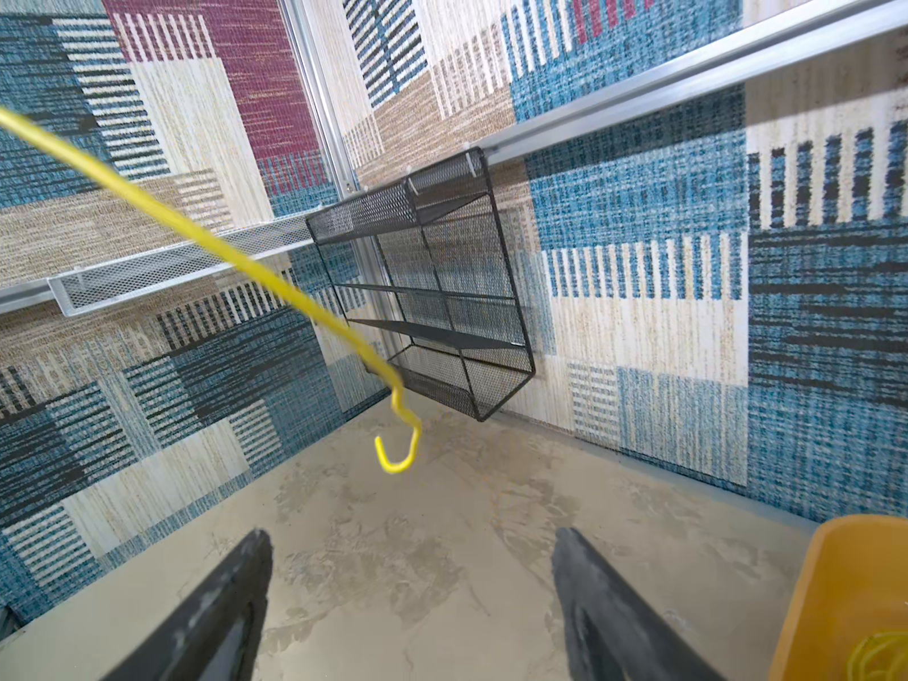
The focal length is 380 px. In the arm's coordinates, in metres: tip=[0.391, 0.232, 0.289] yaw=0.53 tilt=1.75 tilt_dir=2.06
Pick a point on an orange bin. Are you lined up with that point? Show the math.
Orange bin: pixel (840, 560)
Going straight down, the gripper lands: below the image
Offset right in the image: about 0.263 m
Offset up in the image: about 0.144 m
Image right, in the arm's axes = (cos(yaw), sin(yaw)) = (cos(0.53), sin(0.53)) = (0.863, 0.506)
Image up, in the arm's axes = (-sin(yaw), cos(yaw)) = (-0.506, 0.863)
Move = offset right * image right + offset up * image up = 0.263 * (0.863, 0.506) + 0.144 * (-0.506, 0.863) = (0.154, 0.257) m
Target = tip + move = (0.391, 0.232) + (0.154, 0.257) = (0.545, 0.489) m
Distance to move = sqrt(0.154^2 + 0.257^2) = 0.300 m
Lined up (within 0.02 m)? 0.300 >= 0.02, so no
